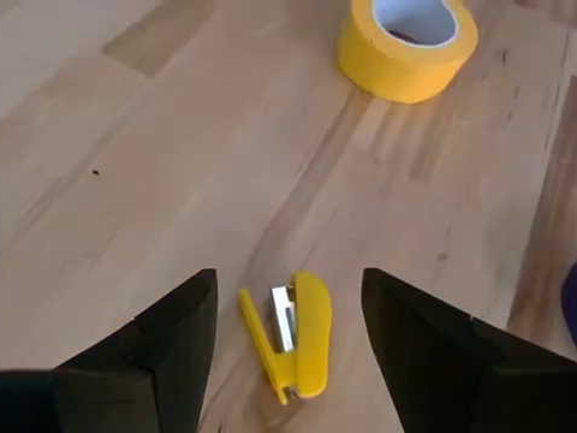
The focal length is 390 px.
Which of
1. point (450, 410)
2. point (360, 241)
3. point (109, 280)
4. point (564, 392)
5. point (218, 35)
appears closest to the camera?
point (564, 392)

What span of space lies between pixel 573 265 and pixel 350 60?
0.438 feet

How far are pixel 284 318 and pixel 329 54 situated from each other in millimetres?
138

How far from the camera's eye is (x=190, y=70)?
0.603 ft

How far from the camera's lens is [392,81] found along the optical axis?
0.187m

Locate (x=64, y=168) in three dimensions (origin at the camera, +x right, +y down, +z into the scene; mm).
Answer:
(-92, -19, 152)

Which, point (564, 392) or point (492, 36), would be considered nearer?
point (564, 392)

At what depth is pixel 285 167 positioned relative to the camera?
0.557 feet

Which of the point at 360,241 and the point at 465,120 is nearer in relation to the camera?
the point at 360,241

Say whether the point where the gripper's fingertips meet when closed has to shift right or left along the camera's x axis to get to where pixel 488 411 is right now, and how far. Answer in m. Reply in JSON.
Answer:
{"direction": "right", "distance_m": 0.028}

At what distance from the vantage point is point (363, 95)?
0.195 m

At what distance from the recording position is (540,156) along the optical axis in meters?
0.198

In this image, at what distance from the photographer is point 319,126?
0.598 ft

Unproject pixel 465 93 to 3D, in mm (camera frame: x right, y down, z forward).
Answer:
(91, -64, 208)

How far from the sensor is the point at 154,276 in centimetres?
14.0

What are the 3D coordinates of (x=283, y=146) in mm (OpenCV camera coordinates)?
(-3, -31, 174)

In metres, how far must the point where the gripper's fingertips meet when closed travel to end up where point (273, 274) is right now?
0.040

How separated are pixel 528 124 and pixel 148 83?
18.9 cm

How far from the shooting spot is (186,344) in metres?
0.073

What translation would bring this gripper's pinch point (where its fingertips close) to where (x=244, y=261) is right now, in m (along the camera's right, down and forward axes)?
(-0.019, -0.001, 0.040)

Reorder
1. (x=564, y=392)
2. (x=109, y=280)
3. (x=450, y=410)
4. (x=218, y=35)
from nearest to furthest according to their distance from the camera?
1. (x=564, y=392)
2. (x=450, y=410)
3. (x=109, y=280)
4. (x=218, y=35)

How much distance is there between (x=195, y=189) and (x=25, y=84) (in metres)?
0.093

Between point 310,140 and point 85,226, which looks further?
point 310,140

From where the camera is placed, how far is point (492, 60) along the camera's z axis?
0.222 meters

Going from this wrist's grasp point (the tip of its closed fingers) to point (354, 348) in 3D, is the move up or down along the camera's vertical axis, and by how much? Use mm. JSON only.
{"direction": "down", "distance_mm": 29}

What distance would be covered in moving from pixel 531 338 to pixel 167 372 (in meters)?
0.149

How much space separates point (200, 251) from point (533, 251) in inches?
5.54
